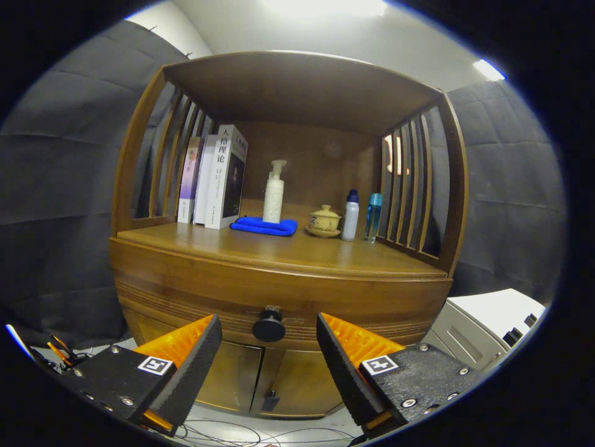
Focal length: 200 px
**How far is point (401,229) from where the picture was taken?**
447 millimeters.

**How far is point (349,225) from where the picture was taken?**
484 millimeters.

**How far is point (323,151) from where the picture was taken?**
588 millimeters.

